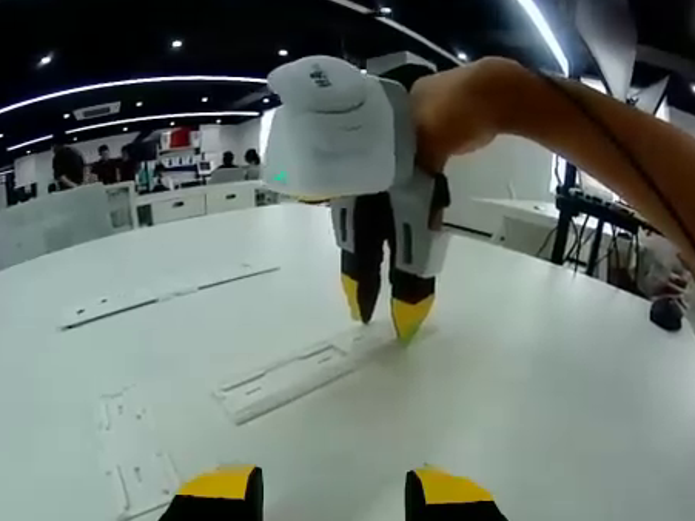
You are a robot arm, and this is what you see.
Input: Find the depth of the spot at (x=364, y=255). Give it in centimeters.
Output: 24.7 centimeters
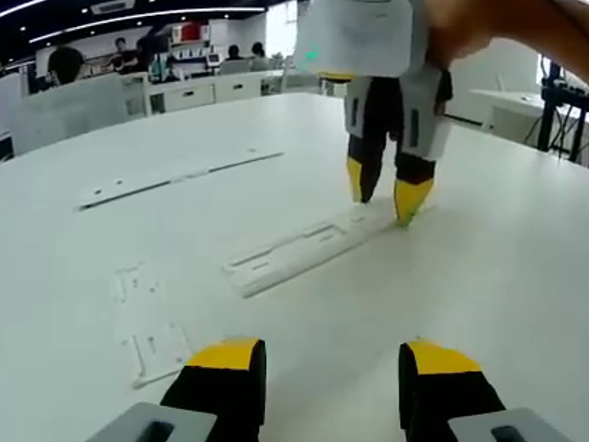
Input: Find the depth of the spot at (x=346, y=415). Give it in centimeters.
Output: 11.6 centimeters
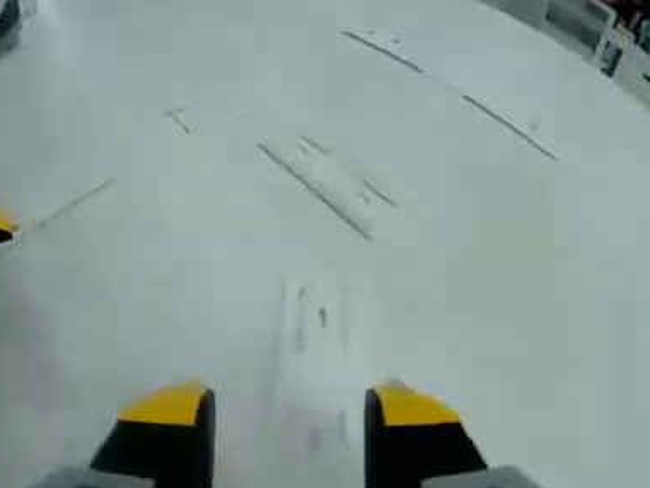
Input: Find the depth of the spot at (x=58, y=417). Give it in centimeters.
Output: 12.1 centimeters
